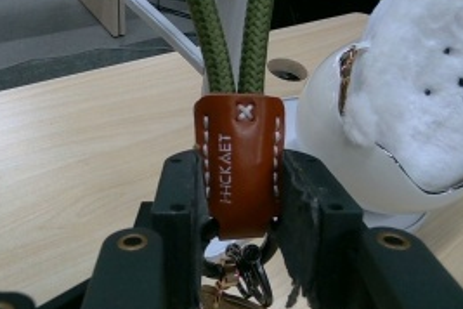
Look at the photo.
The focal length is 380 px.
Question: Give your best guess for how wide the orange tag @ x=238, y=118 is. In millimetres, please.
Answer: About 19 mm

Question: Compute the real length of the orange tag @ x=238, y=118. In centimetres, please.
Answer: About 3.4 cm

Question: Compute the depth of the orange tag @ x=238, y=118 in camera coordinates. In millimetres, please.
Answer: About 88 mm

